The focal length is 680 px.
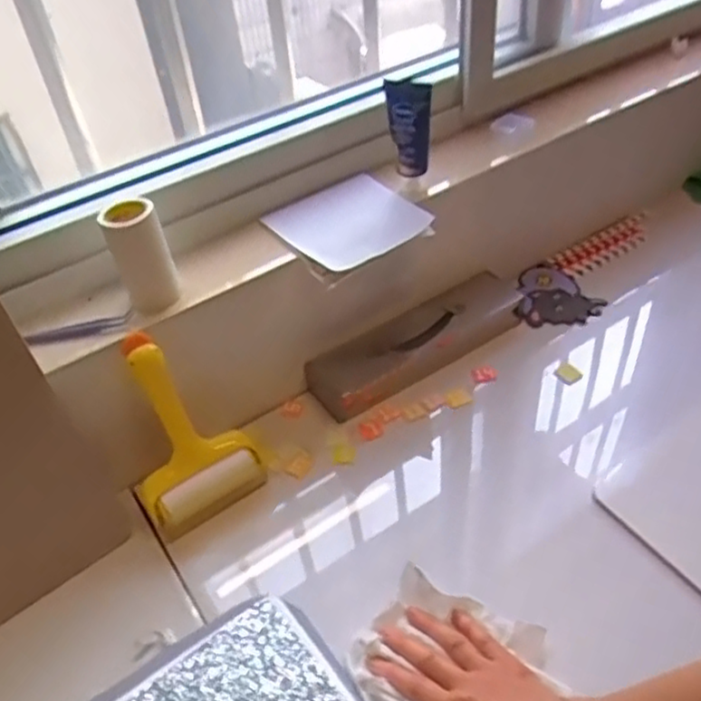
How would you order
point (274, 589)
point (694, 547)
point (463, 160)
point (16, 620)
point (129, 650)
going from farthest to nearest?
point (274, 589), point (694, 547), point (463, 160), point (16, 620), point (129, 650)

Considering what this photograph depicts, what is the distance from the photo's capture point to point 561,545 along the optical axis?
1.977 m

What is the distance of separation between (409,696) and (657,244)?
776mm

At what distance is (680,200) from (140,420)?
0.912m

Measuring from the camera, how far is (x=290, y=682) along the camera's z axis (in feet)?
1.926

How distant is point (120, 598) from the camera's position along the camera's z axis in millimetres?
682

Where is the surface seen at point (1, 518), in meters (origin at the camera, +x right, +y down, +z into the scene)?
(-0.341, 0.164, 0.667)

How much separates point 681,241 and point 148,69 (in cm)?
82.6

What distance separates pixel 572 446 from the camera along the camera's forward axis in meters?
2.107

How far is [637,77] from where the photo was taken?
124.5 cm

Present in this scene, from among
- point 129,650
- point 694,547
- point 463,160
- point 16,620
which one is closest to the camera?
point 129,650

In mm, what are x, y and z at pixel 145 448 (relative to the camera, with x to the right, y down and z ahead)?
(-230, 110, 767)

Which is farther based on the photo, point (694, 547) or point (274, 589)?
point (274, 589)

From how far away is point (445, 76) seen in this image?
88.9cm

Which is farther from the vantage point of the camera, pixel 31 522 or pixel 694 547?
pixel 694 547

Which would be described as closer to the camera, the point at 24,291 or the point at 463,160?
the point at 24,291

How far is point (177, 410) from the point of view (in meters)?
0.703

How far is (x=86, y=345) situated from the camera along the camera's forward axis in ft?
2.163

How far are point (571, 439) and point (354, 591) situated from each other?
79.8cm

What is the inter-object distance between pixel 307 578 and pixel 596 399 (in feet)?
3.229

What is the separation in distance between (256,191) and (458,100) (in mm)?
304

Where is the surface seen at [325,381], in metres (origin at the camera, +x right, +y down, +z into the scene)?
(-0.030, 0.038, 0.837)

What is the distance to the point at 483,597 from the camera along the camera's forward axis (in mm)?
1978
